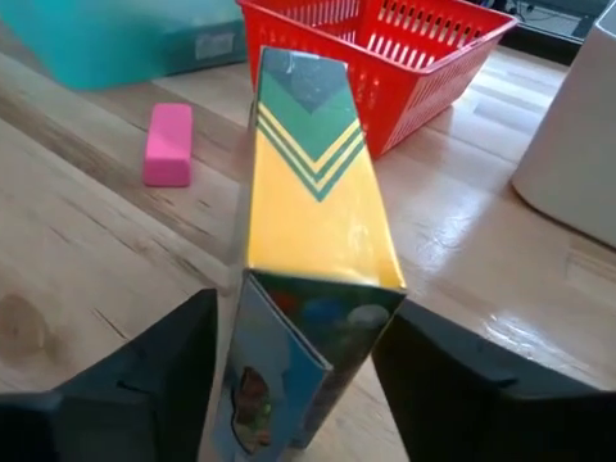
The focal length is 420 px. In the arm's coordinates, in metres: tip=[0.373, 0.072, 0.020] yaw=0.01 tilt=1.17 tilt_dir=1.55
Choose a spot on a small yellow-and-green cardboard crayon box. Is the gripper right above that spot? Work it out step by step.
Small yellow-and-green cardboard crayon box: at (317, 218)
Going straight down, the gripper lands at: (297, 303)
Error right in the image ~ -0.003 m
Error up in the image ~ -0.010 m (as if seen from straight overhead; perspective puts the point's pixel above the landing spot)
Image right, in the arm's axes = (cos(yaw), sin(yaw)) = (cos(0.01), sin(0.01)) = (1.000, 0.010)
Image up, in the arm's axes = (-sin(yaw), cos(yaw)) = (-0.010, 1.000)
Move = error right * image right + error up * image up = -0.003 * (1.000, 0.010) + (-0.010) * (-0.010, 1.000) = (-0.003, -0.010) m
Goal = tip + move = (0.373, 0.072) + (-0.003, -0.010) = (0.370, 0.062) m
Length of the move = sqrt((-0.003)**2 + (-0.010)**2) = 0.010 m
Lined up (within 0.02 m)? 0.010 < 0.02, so yes
